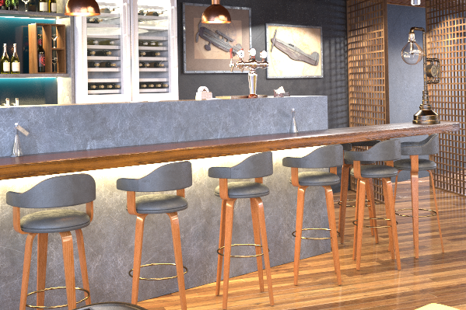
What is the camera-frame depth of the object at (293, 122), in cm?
583.7
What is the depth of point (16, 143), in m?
4.208
